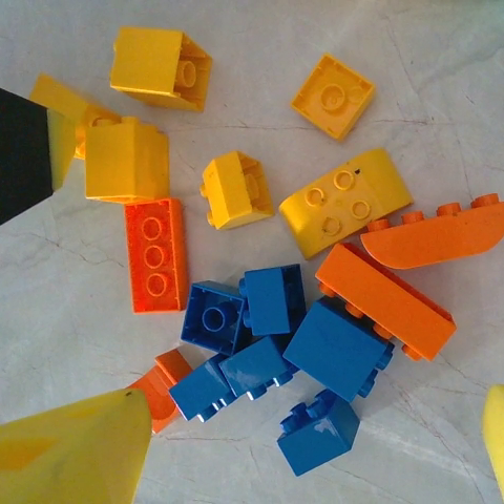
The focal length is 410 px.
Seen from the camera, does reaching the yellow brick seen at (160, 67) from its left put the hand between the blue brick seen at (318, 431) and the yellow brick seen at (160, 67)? No
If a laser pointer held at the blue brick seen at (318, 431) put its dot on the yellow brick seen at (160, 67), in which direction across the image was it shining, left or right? Left
